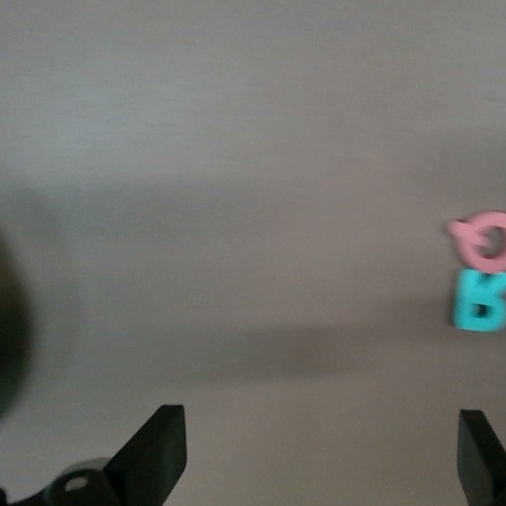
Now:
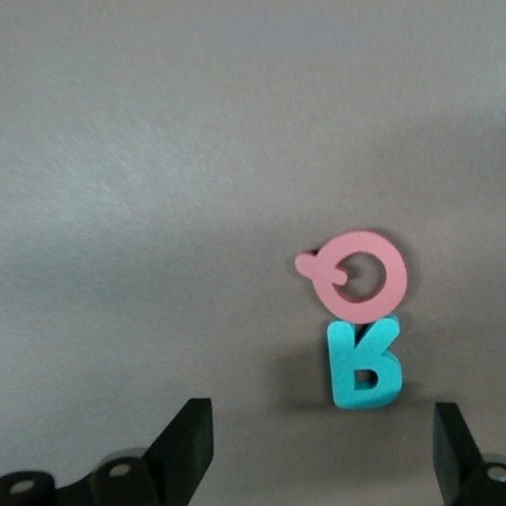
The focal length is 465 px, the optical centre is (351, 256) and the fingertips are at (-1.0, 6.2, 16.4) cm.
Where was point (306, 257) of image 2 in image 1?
[456, 223]
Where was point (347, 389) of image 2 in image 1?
[466, 316]
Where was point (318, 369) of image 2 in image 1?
[447, 300]
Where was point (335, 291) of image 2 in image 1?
[473, 249]
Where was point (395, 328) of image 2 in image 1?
out of view
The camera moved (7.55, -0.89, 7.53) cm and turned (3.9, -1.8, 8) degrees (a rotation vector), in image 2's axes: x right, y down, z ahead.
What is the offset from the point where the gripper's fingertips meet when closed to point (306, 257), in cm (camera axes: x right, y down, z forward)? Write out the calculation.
Same point in image 1: (456, 223)
Lens distortion: small
Without the rotation = (456, 223) rotated by (-3.9, 1.8, -8) degrees = (468, 239)
Shift in x = 468 - 306 = 162 px
Pixels from centre = 468 - 351 = 117 px
Depth = (focal length * move right - pixels from centre * move ahead) / shift = (465 * 7.55 - 117 * 7.53) / 162 = (3510.75 - 881.01) / 162 = 2629.74 / 162 = 16.2 cm
Right of the camera = (x - centre x) * depth / focal length = (306 - 351) * 16.2 / 465 = -1.6 cm
Down from the camera = (y - centre y) * depth / focal length = (257 - 256) * 16.2 / 465 = 0.0 cm
From the fingertips = (right, down, depth) - fingertips = (-1.6, 0.0, 16.2) - (-1.0, 6.2, 16.4) = (-0.6, -6.2, -0.2) cm
Would closing now pinch that exact spot? no
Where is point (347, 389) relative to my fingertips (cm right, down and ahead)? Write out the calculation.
Same point in image 1: (466, 316)
Lens distortion: small
Without the rotation = (466, 316) rotated by (-3.9, 1.8, -8) degrees = (492, 331)
Shift in x = 492 - 347 = 145 px
Pixels from centre = 492 - 351 = 141 px
Depth = (focal length * move right - pixels from centre * move ahead) / shift = (465 * 7.55 - 141 * 7.53) / 145 = (3510.75 - 1061.73) / 145 = 2449.02 / 145 = 16.9 cm
Right of the camera = (x - centre x) * depth / focal length = (347 - 351) * 16.9 / 465 = -0.1 cm
Down from the camera = (y - centre y) * depth / focal length = (389 - 256) * 16.9 / 465 = 4.8 cm
From the fingertips = (right, down, depth) - fingertips = (-0.1, 4.8, 16.9) - (-1.0, 6.2, 16.4) = (0.9, -1.4, 0.5) cm
Would closing now pinch that exact spot? maybe
